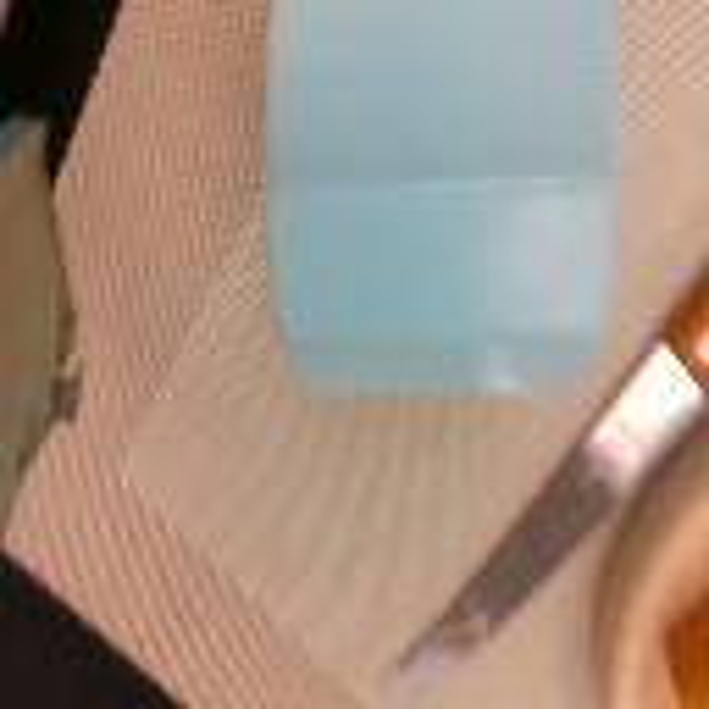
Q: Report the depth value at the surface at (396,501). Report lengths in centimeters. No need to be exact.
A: about 20 centimeters
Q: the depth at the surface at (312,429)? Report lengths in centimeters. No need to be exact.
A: about 18 centimeters
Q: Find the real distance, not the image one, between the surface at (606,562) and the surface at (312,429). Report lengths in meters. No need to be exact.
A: about 0.10 meters
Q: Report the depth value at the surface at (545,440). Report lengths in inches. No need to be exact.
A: about 8 inches
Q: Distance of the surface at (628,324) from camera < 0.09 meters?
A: no
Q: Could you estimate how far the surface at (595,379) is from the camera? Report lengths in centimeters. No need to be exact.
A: about 19 centimeters
